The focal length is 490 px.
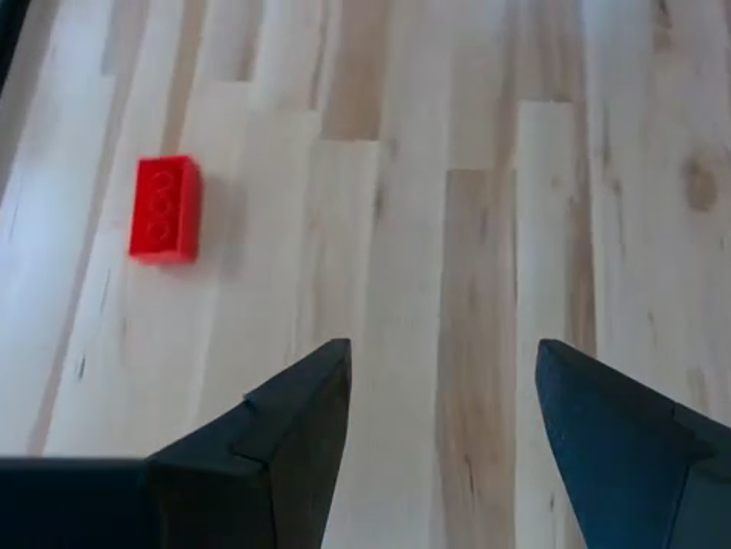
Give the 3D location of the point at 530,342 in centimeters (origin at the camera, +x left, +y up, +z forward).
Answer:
(-9.4, -3.8, 27.3)

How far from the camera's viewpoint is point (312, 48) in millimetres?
350

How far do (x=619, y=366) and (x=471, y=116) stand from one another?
0.585 feet

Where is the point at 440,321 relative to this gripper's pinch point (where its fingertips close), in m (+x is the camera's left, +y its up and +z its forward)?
(-0.025, -0.007, 0.176)

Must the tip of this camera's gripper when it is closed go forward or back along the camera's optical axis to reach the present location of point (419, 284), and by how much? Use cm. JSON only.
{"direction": "forward", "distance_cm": 18.4}

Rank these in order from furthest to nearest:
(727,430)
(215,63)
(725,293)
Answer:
(215,63), (725,293), (727,430)

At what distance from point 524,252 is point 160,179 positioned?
22.5 centimetres

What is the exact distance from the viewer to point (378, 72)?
0.336m

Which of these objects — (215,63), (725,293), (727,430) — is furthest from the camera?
(215,63)

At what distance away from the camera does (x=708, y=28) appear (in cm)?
30.8

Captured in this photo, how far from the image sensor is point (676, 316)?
10.39 inches

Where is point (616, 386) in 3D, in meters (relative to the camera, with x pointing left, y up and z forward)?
(-0.042, -0.019, 0.079)

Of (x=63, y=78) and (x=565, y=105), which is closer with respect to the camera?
(x=565, y=105)

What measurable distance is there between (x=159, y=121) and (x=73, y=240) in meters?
0.097

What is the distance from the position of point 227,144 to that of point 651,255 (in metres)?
0.277

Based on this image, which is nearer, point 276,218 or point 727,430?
point 727,430

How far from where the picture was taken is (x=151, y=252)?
0.298 m

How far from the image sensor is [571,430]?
8.6 centimetres

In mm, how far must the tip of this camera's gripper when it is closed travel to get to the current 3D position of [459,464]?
177

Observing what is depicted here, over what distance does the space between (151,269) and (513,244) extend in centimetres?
22.5

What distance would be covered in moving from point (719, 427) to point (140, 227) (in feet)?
1.007

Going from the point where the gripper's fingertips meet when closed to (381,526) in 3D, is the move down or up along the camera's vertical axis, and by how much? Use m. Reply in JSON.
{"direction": "down", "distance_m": 0.114}

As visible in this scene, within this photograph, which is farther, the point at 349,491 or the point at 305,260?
the point at 305,260

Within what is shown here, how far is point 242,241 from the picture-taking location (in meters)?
0.317

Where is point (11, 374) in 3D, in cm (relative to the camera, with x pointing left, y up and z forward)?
(21.4, -6.1, 31.5)

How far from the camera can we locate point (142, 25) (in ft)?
1.235

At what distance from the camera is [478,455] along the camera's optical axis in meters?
0.261
